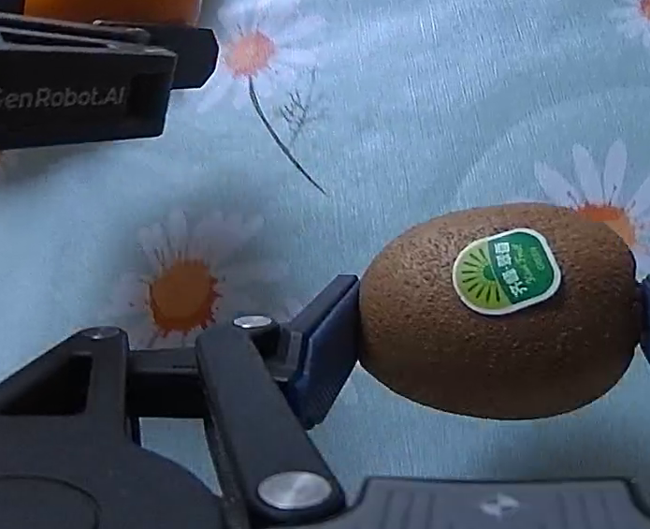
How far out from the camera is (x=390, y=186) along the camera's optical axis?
0.231m

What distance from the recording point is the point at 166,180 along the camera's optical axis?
0.259m

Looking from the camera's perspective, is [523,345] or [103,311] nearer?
[523,345]

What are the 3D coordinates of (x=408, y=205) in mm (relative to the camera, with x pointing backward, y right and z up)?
(-226, 27, 19)

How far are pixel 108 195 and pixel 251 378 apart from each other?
0.195 meters

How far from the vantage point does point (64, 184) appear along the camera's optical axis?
274 millimetres

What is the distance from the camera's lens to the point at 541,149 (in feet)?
0.724

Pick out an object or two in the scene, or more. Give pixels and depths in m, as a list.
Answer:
- brown kiwi (497, 311): 0.121 m

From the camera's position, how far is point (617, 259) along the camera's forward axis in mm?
125

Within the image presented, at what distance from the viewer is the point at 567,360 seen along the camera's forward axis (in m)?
0.120

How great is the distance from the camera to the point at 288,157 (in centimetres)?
24.8

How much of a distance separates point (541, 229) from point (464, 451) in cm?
8.3

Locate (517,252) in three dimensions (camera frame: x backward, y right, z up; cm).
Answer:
(-12.5, 3.5, 0.2)

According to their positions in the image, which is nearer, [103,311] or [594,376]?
[594,376]

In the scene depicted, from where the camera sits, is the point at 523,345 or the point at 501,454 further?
the point at 501,454

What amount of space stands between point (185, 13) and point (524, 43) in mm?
125

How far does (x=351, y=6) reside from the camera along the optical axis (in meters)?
0.274

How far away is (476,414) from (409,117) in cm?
13.8
